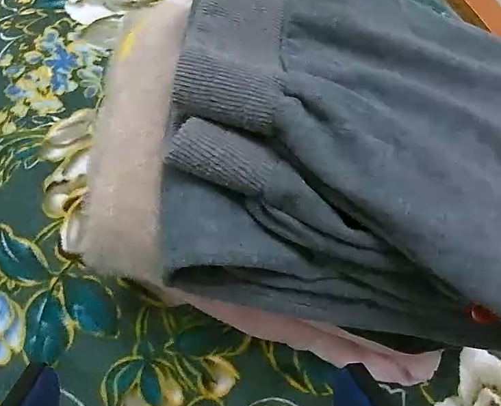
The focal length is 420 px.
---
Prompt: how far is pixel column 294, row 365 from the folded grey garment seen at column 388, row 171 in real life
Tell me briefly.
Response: 21.1cm

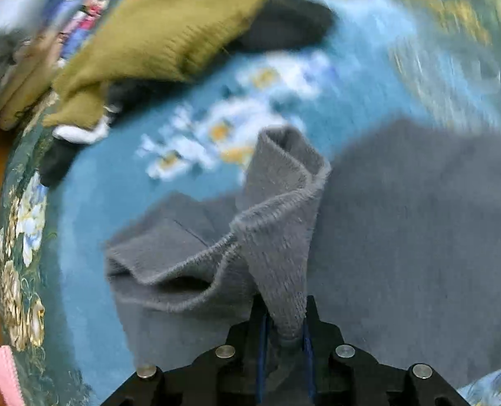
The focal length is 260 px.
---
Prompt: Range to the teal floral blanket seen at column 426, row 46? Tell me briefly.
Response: About 15.4cm from the camera.

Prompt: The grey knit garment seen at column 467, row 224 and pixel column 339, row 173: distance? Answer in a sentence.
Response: The distance is about 8.7cm.

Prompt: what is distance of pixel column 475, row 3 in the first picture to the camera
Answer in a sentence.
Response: I'd estimate 56.3cm.

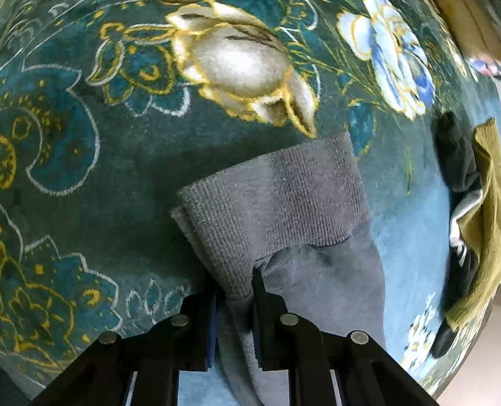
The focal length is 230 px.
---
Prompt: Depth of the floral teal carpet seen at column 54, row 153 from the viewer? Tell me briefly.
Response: About 9.1cm from the camera.

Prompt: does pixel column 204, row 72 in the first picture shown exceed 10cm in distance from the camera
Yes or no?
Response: Yes

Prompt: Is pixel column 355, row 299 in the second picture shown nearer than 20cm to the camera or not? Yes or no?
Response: Yes

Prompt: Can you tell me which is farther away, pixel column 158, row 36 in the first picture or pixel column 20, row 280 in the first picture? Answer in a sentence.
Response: Pixel column 20, row 280 in the first picture is further away.

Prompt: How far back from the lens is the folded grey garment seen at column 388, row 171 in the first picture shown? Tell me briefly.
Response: Roughly 14.6cm.

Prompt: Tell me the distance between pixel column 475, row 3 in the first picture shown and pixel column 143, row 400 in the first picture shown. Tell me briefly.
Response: ~71.6cm

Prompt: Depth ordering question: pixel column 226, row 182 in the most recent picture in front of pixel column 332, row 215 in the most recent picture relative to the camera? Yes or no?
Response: Yes

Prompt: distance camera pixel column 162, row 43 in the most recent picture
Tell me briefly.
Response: 10.8cm from the camera.

